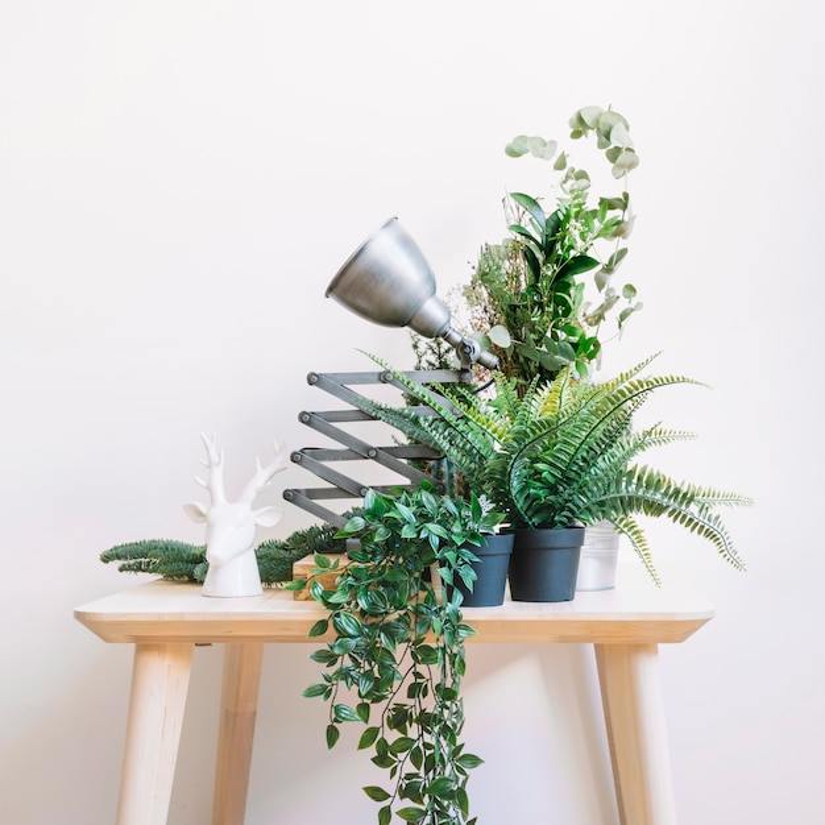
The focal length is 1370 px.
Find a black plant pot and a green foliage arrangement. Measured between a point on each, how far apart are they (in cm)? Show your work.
Black plant pot: pixel (546, 564), depth ≈ 151.2 cm
Green foliage arrangement: pixel (563, 454), depth ≈ 152.1 cm
Gap across the image ≈ 12.3 cm
Depth gap = 152.1 - 151.2 = 0.9 cm
Distance = sqrt(gap across the image^2 + depth gap^2) = sqrt(12.3^2 + 0.9^2) = 12.3 cm
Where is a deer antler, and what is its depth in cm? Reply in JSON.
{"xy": [214, 471], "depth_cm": 164.6}
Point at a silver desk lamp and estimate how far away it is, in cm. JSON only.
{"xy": [386, 305], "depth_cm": 165.2}
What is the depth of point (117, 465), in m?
2.057
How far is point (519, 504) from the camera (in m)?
1.529
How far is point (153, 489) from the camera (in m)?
2.052
